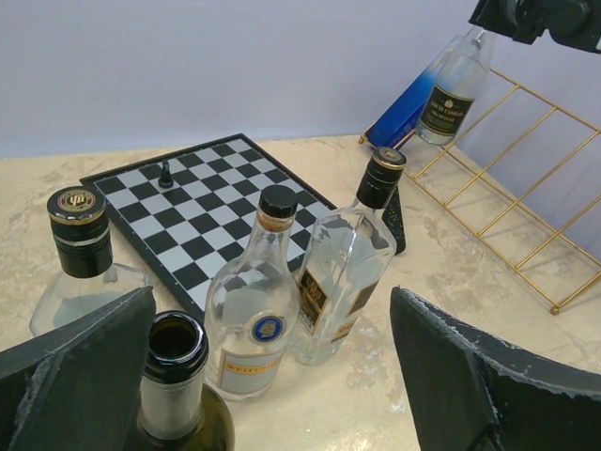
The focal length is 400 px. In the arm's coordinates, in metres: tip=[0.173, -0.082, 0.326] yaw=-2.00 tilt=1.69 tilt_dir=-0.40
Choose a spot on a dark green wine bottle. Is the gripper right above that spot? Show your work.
Dark green wine bottle: at (183, 422)
Where the gripper would land: (233, 433)
Gap right in the image ≈ -0.026 m
Gap up in the image ≈ -0.014 m (measured parallel to the ground, though from here the point appears above the landing spot)
Image right, in the arm's axes = (cos(yaw), sin(yaw)) = (cos(-2.00), sin(-2.00)) = (-0.416, -0.909)
Image up, in the arm's axes = (-sin(yaw), cos(yaw)) = (0.909, -0.416)
Move = gap right × image right + gap up × image up = -0.026 × (-0.416, -0.909) + (-0.014) × (0.909, -0.416) = (-0.002, 0.029) m
Target = tip + move = (0.173, -0.082) + (-0.002, 0.029) = (0.171, -0.053) m
Distance to move = √((-0.002)² + 0.029²) = 0.029 m
Lined up (within 0.02 m)? 0.029 ≥ 0.02, so no
